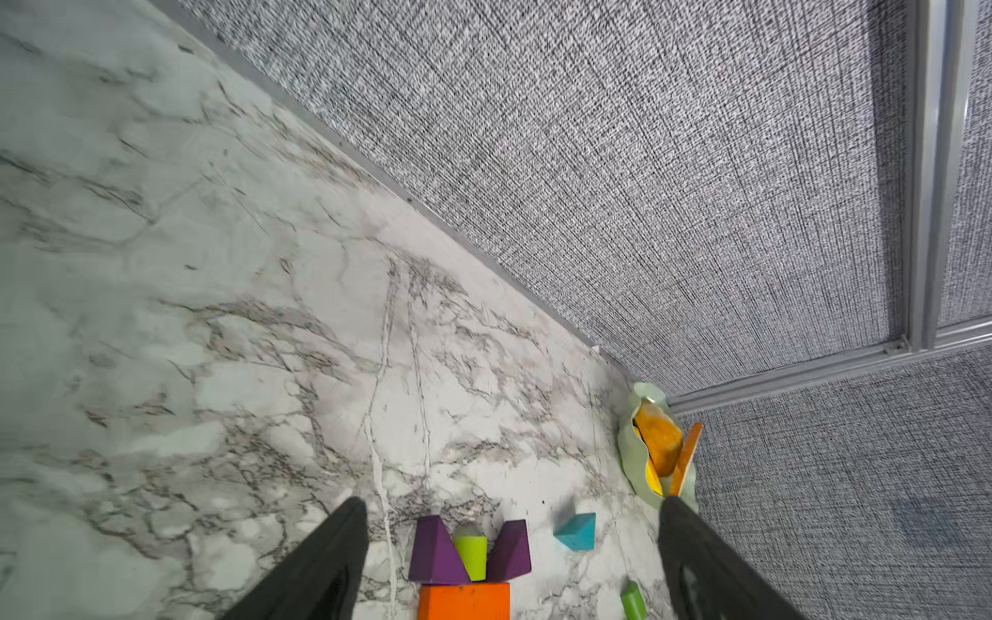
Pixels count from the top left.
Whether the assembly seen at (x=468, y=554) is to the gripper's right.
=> no
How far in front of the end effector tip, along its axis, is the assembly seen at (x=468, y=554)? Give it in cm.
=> 11.3
